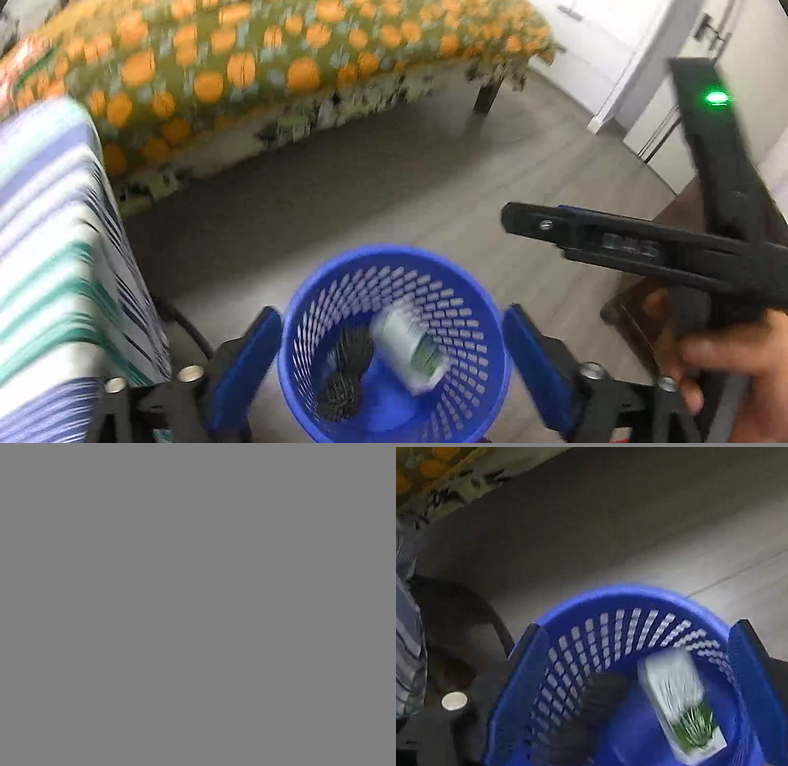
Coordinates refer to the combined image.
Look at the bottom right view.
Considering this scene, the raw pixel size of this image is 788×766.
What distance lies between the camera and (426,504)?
1.914 ft

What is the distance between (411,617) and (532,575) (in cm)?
32.7

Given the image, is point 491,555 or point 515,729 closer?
point 515,729

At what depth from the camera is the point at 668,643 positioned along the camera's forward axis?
1.402ft

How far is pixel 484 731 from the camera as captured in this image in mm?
74

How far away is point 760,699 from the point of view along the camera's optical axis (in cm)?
8.3

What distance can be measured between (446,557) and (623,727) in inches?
23.31

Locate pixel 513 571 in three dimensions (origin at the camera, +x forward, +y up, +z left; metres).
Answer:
(0.709, 0.069, 0.163)

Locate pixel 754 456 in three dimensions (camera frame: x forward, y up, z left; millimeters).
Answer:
(574, 280, -309)

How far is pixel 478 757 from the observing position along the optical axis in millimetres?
68

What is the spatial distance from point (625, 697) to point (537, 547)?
0.364 meters

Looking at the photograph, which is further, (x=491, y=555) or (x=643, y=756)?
(x=491, y=555)

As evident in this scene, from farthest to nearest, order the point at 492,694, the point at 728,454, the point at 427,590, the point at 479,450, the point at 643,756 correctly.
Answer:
1. the point at 427,590
2. the point at 728,454
3. the point at 643,756
4. the point at 479,450
5. the point at 492,694

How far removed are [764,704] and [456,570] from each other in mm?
798

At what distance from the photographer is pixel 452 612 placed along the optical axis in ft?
2.422

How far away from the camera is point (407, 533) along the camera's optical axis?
56.9cm

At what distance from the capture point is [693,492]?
1.979 feet
